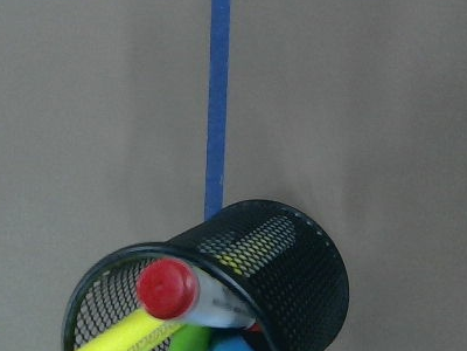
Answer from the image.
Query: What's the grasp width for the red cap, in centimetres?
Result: About 1.5cm.
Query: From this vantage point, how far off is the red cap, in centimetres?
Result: About 14.1cm.
